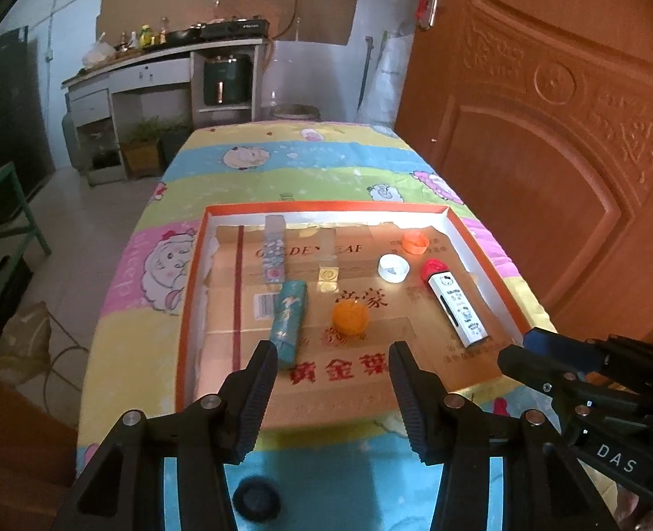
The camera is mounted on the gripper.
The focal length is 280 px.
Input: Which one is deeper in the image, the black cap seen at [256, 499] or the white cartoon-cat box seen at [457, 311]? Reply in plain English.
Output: In this photo, of the white cartoon-cat box seen at [457, 311] and the black cap seen at [256, 499], the more distant one is the white cartoon-cat box.
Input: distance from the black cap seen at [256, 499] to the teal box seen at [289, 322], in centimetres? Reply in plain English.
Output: Going straight from the black cap seen at [256, 499] to the teal box seen at [289, 322] covers 13.4 centimetres.
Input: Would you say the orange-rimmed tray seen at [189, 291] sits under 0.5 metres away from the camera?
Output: Yes
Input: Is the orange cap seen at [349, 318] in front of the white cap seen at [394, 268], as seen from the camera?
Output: Yes
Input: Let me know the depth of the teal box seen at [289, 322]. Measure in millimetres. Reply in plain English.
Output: The camera sees the teal box seen at [289, 322] at a depth of 211 millimetres.
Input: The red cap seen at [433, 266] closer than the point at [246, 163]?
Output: Yes
